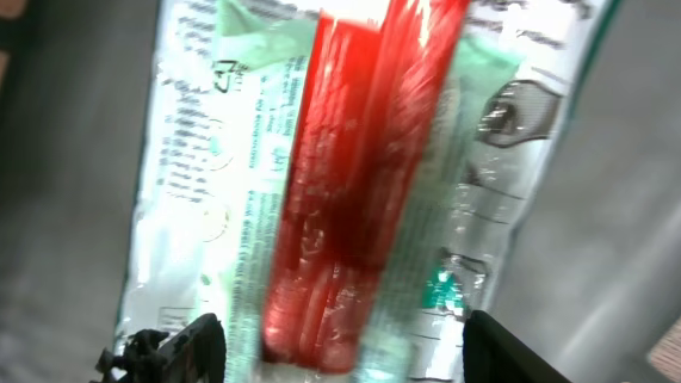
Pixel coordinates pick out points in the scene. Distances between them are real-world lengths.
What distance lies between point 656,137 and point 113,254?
19.0 centimetres

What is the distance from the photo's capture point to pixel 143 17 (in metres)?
0.12

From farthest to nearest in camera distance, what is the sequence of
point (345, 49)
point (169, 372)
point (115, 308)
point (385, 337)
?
point (115, 308) > point (385, 337) > point (345, 49) > point (169, 372)

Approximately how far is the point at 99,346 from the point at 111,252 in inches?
1.46

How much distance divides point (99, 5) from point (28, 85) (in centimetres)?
3.4

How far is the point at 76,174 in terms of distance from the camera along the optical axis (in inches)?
5.11

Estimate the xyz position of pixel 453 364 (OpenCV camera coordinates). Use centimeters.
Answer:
(3.6, 5.4, 12.0)

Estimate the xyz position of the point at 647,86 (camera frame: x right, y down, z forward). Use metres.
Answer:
(0.100, -0.034, 0.124)

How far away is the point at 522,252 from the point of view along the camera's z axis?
0.14m

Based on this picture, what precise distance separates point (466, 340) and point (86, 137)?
129 mm

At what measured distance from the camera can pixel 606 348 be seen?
0.14 metres

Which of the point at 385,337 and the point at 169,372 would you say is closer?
the point at 169,372

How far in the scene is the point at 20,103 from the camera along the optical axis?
0.404 ft

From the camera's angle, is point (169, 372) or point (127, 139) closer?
point (169, 372)

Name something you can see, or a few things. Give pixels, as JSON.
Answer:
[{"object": "clear packet", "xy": [346, 160]}]

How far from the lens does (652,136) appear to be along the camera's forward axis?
0.419 feet

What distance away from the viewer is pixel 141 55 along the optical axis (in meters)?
0.12

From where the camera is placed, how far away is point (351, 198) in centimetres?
10.4
